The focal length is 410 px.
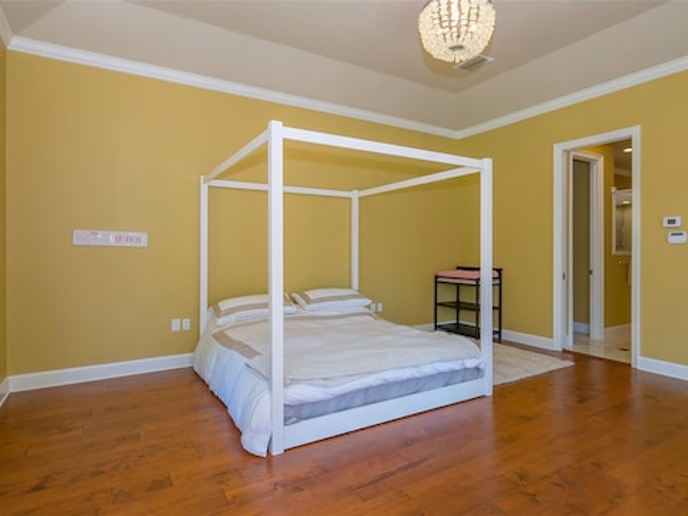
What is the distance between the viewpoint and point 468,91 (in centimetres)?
448

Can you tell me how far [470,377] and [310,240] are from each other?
7.57 feet

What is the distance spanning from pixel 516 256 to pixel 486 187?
7.05 ft

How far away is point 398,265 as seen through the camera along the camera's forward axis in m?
5.14

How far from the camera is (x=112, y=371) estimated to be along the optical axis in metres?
3.66

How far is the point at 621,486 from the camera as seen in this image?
1817 mm

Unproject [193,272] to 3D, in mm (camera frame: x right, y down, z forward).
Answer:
(-1398, 136, 3973)

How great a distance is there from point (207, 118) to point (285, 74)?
0.85m

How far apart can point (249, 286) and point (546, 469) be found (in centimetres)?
309

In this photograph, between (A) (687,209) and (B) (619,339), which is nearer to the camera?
(A) (687,209)

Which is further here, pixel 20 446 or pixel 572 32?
pixel 572 32

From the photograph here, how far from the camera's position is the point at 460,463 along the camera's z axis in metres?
2.08

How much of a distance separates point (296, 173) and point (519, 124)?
8.85ft

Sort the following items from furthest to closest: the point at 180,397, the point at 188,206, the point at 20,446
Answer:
the point at 188,206 → the point at 180,397 → the point at 20,446

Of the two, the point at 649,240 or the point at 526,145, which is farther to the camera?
the point at 526,145

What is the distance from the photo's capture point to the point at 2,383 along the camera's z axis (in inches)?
125

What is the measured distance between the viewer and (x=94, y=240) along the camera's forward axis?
3589mm

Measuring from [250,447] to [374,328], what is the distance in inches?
60.8

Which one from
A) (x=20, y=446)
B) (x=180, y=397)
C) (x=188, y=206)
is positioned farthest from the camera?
(x=188, y=206)

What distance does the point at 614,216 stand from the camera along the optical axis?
213 inches

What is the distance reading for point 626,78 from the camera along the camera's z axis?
361cm

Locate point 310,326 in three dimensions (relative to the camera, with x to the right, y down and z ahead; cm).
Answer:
(-27, 60, 356)

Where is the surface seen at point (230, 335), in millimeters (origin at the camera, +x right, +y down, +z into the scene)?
(-882, 614, 3315)
